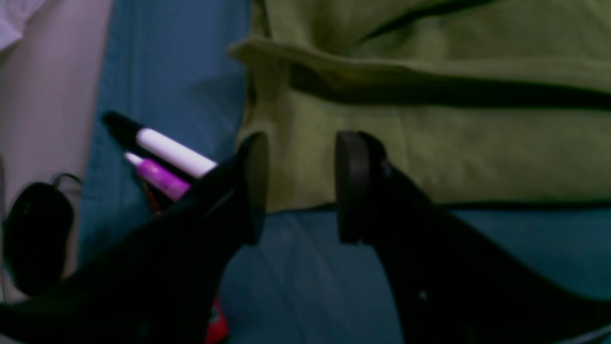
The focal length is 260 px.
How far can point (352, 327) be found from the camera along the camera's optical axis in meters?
0.165

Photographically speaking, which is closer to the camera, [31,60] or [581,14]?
[581,14]

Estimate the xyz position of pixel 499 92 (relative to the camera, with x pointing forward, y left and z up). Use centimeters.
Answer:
(15.1, -11.1, 4.8)

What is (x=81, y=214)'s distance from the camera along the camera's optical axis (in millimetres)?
206

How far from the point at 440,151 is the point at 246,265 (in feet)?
0.493

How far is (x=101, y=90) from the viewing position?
228mm

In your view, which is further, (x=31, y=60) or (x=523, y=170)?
(x=31, y=60)

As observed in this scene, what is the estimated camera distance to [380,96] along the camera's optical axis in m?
0.168

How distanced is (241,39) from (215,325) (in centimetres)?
21.3

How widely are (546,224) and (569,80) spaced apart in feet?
0.262

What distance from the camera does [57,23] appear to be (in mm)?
256

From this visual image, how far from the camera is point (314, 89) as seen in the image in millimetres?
177

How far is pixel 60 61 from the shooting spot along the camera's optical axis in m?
0.251

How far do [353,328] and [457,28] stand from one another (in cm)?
20.3

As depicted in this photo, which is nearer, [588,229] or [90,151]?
[588,229]

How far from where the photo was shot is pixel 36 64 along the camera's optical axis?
0.854 feet

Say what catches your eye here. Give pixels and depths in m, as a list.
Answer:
- teal bench (167, 62): 0.218 m
- olive t-shirt (429, 119): 0.163 m

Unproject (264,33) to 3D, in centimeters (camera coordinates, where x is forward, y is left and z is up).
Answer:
(19.7, 3.5, 10.8)
